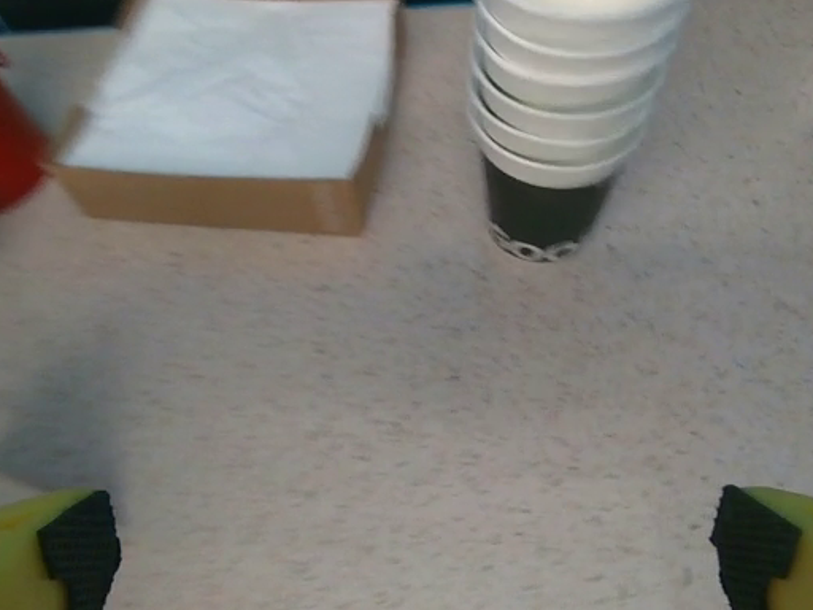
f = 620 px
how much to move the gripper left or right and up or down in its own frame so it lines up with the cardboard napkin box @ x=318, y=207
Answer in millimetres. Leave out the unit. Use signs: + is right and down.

-57, 56

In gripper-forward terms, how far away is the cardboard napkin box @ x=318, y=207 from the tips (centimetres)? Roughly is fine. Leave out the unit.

31

